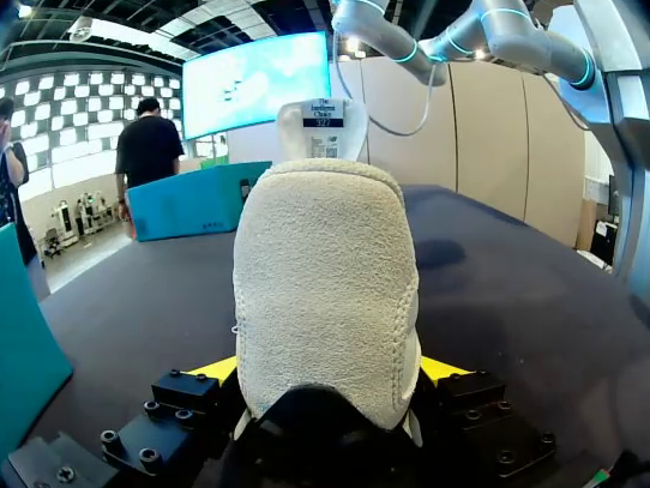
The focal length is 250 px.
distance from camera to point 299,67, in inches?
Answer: Looks like 53.5in.
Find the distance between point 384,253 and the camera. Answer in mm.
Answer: Maybe 68mm.
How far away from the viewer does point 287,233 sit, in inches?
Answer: The camera is 2.7in from point 287,233.
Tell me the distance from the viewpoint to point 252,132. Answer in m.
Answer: About 2.528m from the camera.
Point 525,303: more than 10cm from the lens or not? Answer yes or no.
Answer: Yes
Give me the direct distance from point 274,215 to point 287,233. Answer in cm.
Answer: I get 0.6cm.
